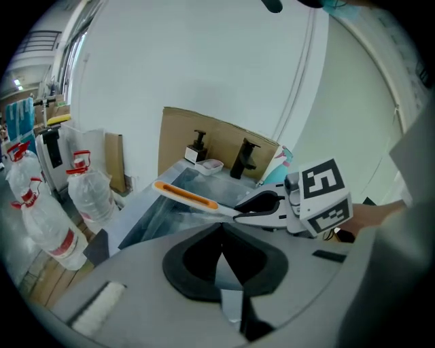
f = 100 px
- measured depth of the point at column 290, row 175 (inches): 5.8
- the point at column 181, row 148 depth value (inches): 20.3
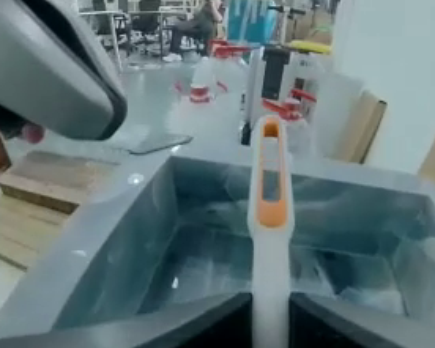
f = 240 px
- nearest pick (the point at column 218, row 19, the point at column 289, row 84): point at column 289, row 84
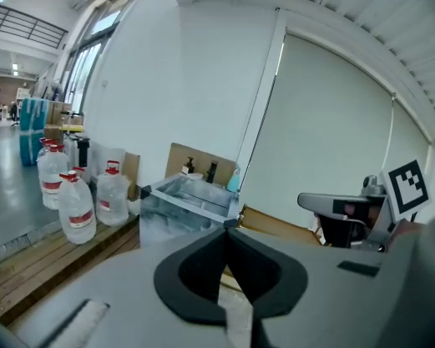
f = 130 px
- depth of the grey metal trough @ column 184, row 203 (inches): 23.6
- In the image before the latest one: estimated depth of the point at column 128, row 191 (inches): 9.5
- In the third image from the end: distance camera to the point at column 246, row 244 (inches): 2.6
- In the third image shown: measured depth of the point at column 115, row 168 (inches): 35.4
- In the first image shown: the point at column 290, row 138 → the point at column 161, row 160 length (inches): 28.1
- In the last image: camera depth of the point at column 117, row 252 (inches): 31.6
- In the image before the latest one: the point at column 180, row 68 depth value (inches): 119.4
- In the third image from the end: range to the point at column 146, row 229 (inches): 8.0
